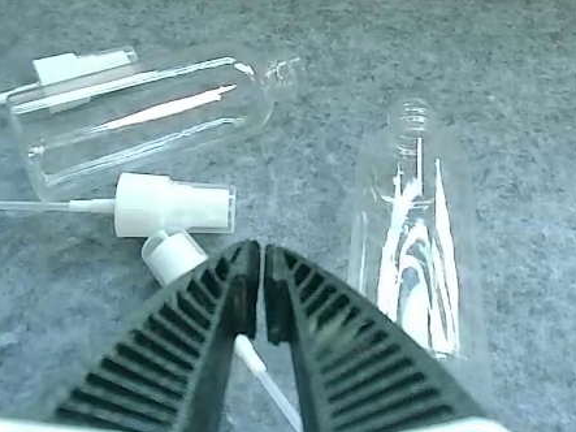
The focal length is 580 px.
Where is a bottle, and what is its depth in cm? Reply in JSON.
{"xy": [414, 263], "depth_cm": 21.1}
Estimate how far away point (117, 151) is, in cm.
23.7
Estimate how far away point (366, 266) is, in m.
0.21
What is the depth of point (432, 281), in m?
0.21
